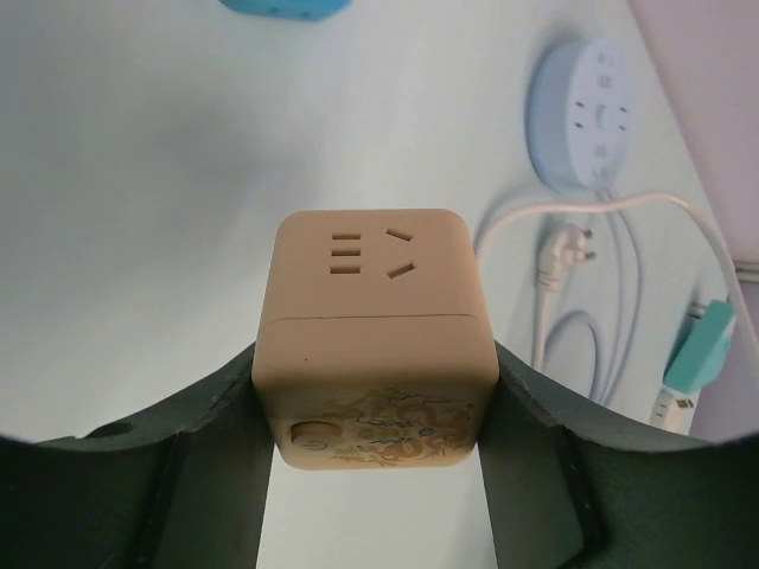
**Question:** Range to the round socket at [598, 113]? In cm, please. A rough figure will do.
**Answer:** Approx. 31 cm.

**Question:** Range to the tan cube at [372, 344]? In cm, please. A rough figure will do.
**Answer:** Approx. 10 cm.

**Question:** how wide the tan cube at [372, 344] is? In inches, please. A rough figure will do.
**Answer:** Approx. 2 in.

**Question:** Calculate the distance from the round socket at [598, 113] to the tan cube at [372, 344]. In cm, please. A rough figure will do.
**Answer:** Approx. 29 cm.

